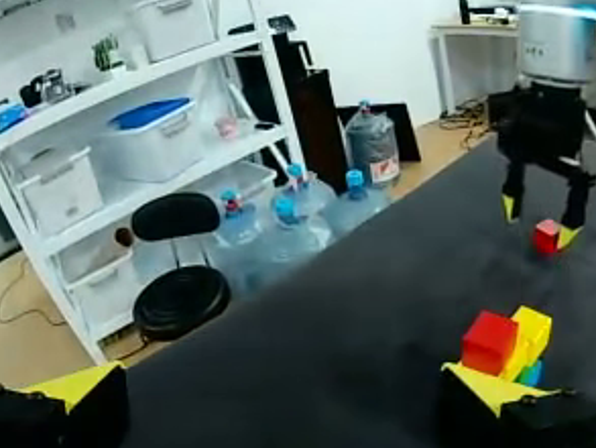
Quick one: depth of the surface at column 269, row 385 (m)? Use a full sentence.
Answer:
The estimated depth of the surface at column 269, row 385 from the camera is 0.414 meters.
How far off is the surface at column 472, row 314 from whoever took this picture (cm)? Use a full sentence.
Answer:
Seen from the camera, the surface at column 472, row 314 lies at a depth of 43.0 centimeters.
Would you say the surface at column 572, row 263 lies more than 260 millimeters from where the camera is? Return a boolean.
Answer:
true
